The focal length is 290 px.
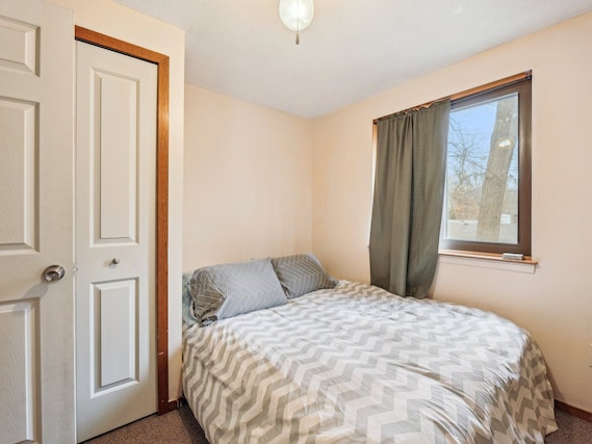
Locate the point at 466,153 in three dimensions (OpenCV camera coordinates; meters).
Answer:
(1.29, -0.52, 2.10)

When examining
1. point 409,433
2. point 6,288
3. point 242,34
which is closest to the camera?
point 409,433

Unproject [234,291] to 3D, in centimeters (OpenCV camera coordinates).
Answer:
(-41, 47, 193)

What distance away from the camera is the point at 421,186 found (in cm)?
221

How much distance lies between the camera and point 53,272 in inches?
48.4

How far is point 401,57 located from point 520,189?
119cm

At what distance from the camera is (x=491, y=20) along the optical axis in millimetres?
1566

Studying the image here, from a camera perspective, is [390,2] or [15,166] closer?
[15,166]

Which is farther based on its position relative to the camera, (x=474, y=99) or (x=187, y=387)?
(x=474, y=99)

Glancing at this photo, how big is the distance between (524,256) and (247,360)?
1.78 m

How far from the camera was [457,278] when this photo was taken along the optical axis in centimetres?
204

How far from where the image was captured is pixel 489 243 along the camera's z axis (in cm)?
195

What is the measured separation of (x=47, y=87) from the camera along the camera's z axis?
1233 mm

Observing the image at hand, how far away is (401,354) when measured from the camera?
4.27ft

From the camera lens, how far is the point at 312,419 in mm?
946

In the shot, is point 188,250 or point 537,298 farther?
point 188,250

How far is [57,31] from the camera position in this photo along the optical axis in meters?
1.25

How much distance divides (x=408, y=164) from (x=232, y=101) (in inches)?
65.4

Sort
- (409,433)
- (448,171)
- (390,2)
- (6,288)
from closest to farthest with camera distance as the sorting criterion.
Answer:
(409,433)
(6,288)
(390,2)
(448,171)

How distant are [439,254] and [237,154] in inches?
76.3

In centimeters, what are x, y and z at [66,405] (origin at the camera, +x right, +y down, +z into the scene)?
(-100, 80, 129)

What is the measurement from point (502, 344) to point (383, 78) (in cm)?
199

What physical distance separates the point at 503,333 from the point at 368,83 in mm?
2010
